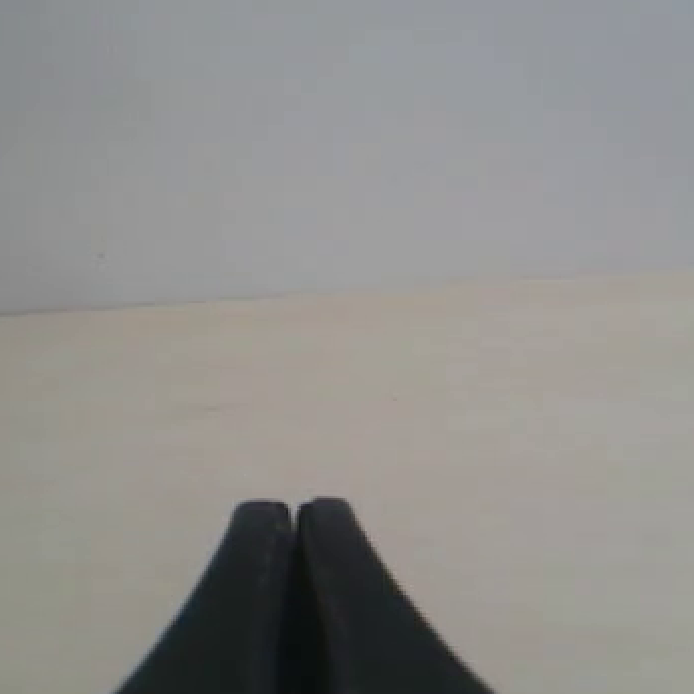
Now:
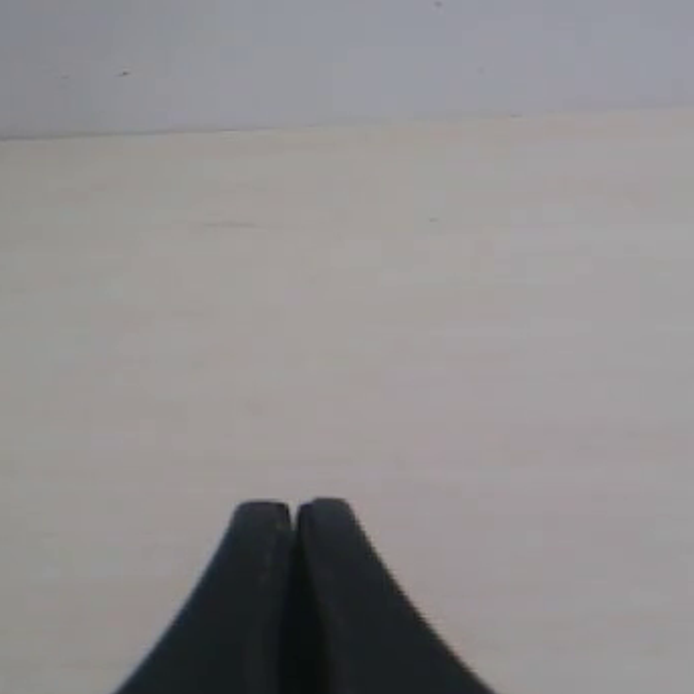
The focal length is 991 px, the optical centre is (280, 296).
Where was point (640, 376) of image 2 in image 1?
[590, 575]
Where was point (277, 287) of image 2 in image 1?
[251, 482]
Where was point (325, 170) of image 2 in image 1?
[294, 347]
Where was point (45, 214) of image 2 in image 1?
[28, 404]
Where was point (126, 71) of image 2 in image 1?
[103, 254]
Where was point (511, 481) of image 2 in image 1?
out of view
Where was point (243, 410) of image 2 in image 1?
hidden
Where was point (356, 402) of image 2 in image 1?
hidden
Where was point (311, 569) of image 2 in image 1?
on the gripper
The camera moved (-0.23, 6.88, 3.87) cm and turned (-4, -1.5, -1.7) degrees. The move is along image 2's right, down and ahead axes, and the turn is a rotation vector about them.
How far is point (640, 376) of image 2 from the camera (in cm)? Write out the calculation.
In image 1: (590, 575)
Lens distortion: small
Corrected for the turn = (590, 575) rotated by (4, 1.5, 1.7) degrees = (606, 513)
Shift in y = 513 − 376 = 137 px
Pixels from centre = 513 − 296 = 217 px
Depth = (focal length × move down − pixels from centre × move ahead) ÷ shift = (991 × 6.88 − 217 × 3.87) ÷ 137 = (6818.08 − 839.79) ÷ 137 = 5978.29 ÷ 137 = 43.6 cm
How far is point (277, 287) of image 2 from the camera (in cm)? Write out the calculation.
In image 1: (251, 482)
Lens distortion: small
Corrected for the turn = (251, 482) rotated by (4, 1.5, 1.7) degrees = (273, 411)
Shift in y = 411 − 287 = 124 px
Pixels from centre = 411 − 296 = 115 px
Depth = (focal length × move down − pixels from centre × move ahead) ÷ shift = (991 × 6.88 − 115 × 3.87) ÷ 124 = (6818.08 − 445.05) ÷ 124 = 6373.03 ÷ 124 = 51.4 cm
